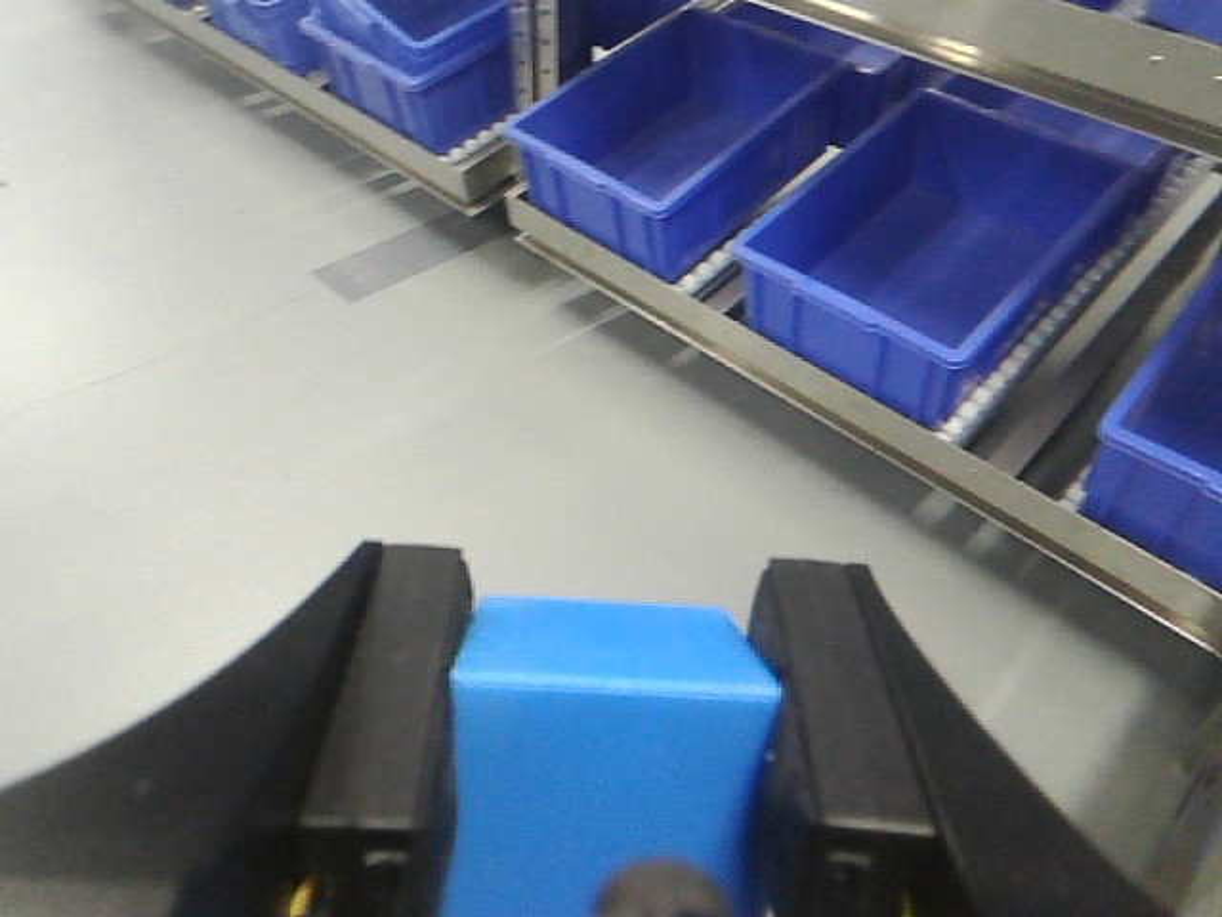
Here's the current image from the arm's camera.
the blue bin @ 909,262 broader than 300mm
Yes.

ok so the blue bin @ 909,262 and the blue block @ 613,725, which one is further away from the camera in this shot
The blue bin.

